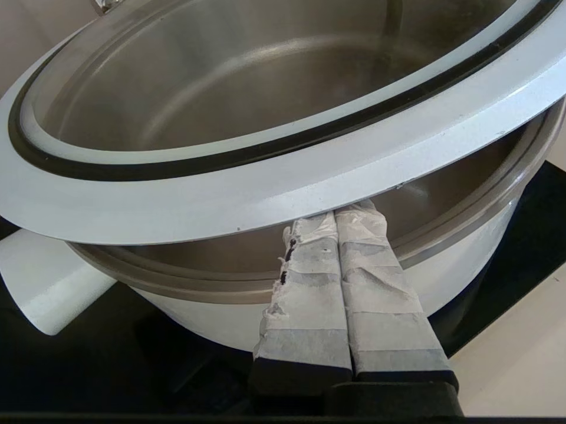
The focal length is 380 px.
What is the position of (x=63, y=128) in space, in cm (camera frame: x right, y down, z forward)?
(-11.5, -4.4, 20.5)

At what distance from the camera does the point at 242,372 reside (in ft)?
0.82

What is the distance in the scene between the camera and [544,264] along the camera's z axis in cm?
24.9

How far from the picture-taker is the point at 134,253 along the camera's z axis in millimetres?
176

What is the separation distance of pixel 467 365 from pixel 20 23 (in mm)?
500

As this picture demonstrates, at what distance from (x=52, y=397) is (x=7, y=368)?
0.05 metres

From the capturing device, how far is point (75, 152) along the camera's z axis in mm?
156

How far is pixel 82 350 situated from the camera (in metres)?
0.28

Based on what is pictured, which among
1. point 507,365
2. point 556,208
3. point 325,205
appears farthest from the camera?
point 556,208

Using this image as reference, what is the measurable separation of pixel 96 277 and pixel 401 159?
18.6cm

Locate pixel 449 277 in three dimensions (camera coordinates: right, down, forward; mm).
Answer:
(84, 33, 189)

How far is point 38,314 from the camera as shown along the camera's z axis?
0.20m

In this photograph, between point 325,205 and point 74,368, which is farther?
point 74,368

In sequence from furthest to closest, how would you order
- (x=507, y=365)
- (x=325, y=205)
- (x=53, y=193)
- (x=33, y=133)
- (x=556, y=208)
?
(x=556, y=208)
(x=507, y=365)
(x=33, y=133)
(x=53, y=193)
(x=325, y=205)

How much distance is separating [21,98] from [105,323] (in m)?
0.17

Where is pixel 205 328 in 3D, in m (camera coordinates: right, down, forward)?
(-0.040, 0.061, 0.202)

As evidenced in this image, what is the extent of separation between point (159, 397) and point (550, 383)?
9.52 inches

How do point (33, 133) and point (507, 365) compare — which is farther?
point (507, 365)

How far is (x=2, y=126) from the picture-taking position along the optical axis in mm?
187

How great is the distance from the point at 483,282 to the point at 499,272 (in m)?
0.01

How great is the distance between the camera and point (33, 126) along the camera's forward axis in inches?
7.24

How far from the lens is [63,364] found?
0.923ft
